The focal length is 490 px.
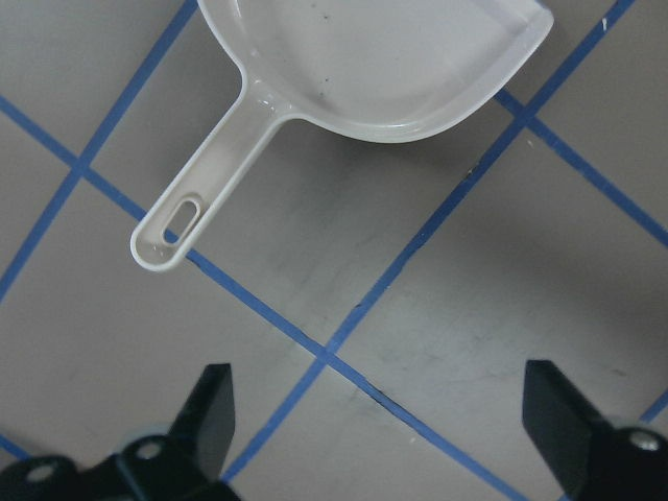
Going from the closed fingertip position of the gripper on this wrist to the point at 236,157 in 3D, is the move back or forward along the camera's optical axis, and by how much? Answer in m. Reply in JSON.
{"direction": "forward", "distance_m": 0.137}

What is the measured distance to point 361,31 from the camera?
0.35m

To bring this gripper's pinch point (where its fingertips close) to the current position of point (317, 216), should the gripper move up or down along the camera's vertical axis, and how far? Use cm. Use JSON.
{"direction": "up", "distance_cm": 6.4}

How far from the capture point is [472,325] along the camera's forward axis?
15.19 inches

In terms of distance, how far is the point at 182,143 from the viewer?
369mm

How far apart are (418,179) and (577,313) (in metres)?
0.16

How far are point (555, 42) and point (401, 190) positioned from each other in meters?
0.15

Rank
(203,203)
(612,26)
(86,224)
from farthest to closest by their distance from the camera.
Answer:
(86,224)
(612,26)
(203,203)

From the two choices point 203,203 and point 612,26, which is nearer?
point 203,203

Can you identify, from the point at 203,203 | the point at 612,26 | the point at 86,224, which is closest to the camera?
the point at 203,203

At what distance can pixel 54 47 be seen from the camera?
1.179 ft

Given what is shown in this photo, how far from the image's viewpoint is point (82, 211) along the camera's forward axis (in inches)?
14.96

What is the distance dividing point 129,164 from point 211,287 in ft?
0.37

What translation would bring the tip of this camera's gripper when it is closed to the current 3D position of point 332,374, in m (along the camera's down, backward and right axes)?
(0.063, -0.238, -0.020)

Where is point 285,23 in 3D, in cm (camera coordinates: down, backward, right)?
(-16.1, -34.8, -4.1)

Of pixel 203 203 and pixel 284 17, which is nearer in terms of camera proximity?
pixel 203 203

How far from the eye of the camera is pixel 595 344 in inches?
15.18

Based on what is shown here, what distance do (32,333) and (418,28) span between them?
0.39 meters

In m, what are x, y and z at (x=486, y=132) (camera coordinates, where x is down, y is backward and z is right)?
(-0.086, -0.359, 0.106)

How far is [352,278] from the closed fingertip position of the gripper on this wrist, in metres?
0.22

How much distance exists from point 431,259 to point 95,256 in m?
0.27

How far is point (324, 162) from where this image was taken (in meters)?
0.37

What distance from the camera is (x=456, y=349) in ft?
1.28

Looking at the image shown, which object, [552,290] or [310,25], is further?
[552,290]

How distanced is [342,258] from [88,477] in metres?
0.29

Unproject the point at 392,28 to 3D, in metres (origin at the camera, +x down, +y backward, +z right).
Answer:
(-0.157, -0.347, 0.036)

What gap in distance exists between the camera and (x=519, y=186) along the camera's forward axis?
365 millimetres
